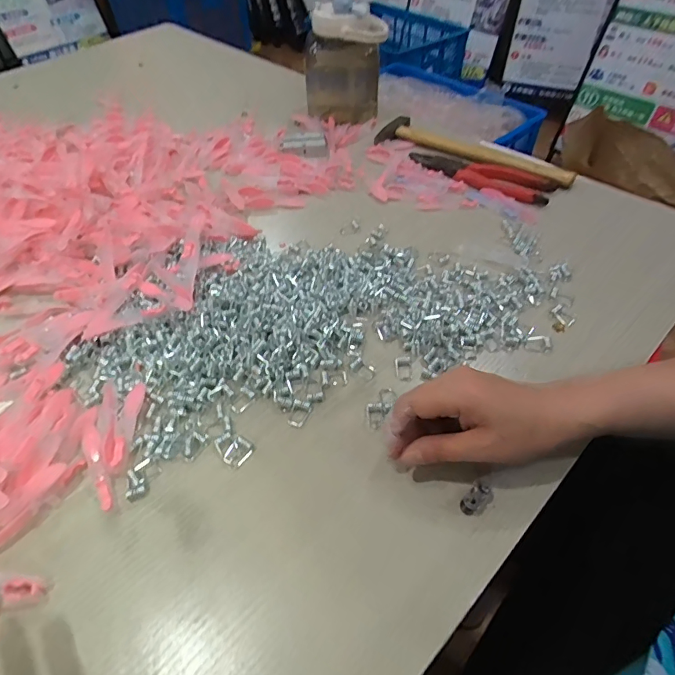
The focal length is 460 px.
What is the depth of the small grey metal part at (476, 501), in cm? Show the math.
Edges: (488, 486), (464, 514)
Actual size ≈ 2.6 cm
Apparent size = sqrt((488 - 464)^2 + (514 - 486)^2) = 37 px
Depth = focal length * actual size / apparent size = 460 * 2.6 / 37 = 32.3 cm
